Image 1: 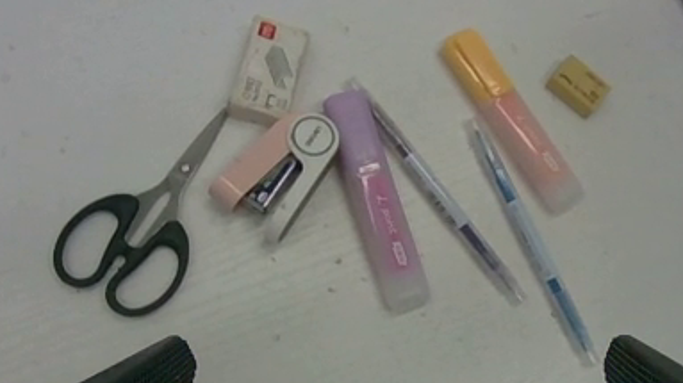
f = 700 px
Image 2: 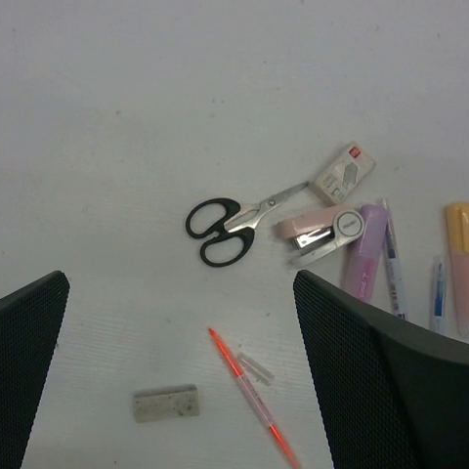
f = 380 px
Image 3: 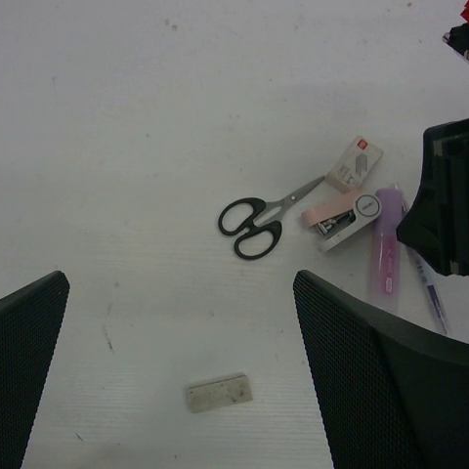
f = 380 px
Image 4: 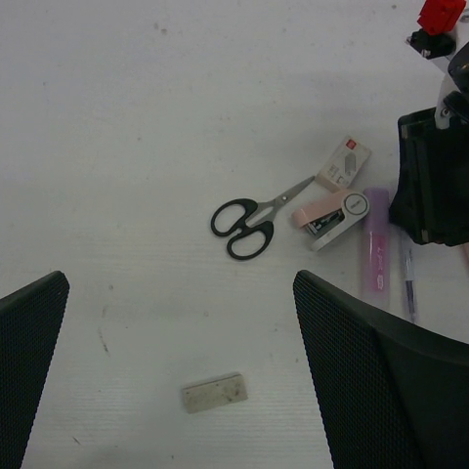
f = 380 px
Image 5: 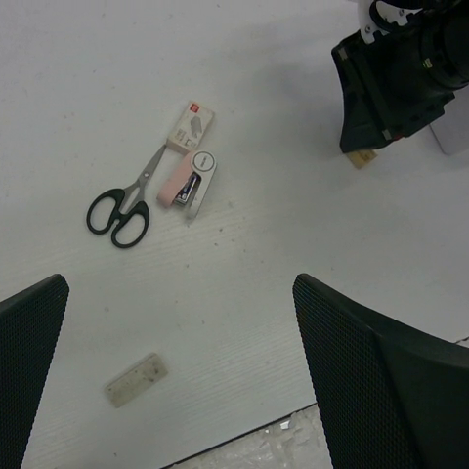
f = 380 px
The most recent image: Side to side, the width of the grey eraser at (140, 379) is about 0.023 meters.
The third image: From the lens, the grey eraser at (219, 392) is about 0.325 meters away.
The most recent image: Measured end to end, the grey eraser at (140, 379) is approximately 0.056 meters.
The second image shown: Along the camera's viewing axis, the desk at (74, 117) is 0.340 meters out.
